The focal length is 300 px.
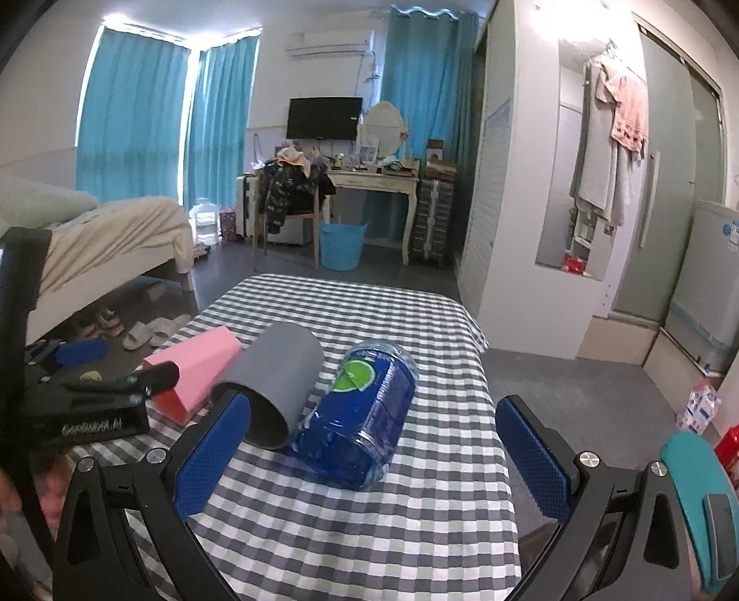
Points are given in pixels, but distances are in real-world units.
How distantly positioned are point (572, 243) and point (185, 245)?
1986 millimetres

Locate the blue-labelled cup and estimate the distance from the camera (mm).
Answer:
(365, 413), 180 mm

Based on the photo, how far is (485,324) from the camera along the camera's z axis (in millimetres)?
1289

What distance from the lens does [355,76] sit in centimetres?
223.0

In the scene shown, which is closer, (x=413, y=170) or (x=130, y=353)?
(x=130, y=353)

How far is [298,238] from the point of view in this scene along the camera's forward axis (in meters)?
2.603

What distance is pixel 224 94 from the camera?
2.545 meters

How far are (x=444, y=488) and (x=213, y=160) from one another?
3.781 metres

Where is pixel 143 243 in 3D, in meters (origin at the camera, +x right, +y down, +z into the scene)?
(-1.146, -0.298, 1.158)

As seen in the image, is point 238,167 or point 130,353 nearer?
point 130,353

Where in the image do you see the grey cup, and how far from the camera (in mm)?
(279, 384), 199 mm

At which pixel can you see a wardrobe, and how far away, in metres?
(542, 178), 0.978 metres

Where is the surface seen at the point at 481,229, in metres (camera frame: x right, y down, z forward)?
(0.593, -0.379, 1.458)

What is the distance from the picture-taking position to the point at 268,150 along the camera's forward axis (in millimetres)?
2686

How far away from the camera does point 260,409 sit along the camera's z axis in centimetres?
23.9

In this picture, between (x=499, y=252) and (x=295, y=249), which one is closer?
(x=499, y=252)

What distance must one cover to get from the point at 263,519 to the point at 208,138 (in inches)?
152.08

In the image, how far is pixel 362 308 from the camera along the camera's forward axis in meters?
0.455

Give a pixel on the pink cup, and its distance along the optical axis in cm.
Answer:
[197,370], 22.1 cm

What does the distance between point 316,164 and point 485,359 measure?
5.017 feet

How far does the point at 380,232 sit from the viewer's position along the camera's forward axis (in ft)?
8.966
